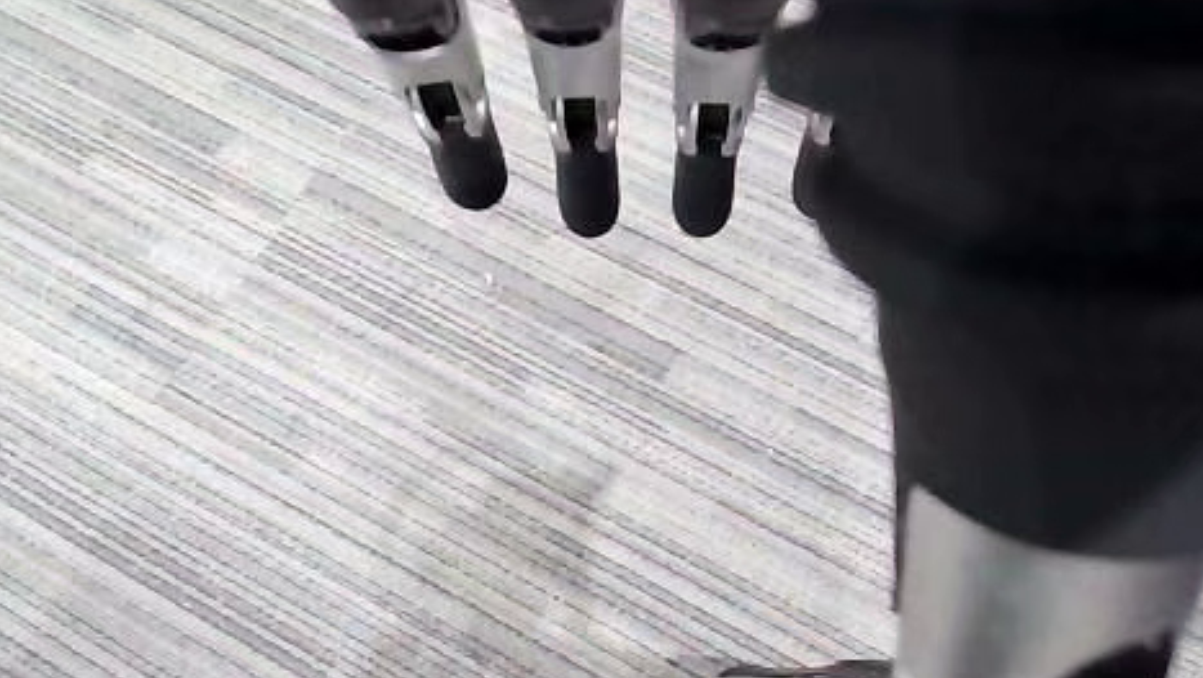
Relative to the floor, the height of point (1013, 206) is 527 millimeters.
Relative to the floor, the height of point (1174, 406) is 518 millimeters.
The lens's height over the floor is 581 millimeters.
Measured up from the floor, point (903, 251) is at 519 millimeters.
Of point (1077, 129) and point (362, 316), point (1077, 129) is higher.
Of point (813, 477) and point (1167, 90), point (813, 477) is lower.
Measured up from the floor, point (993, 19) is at 536 millimeters.
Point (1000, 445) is 509 millimeters above the floor.
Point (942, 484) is 502 millimeters above the floor.
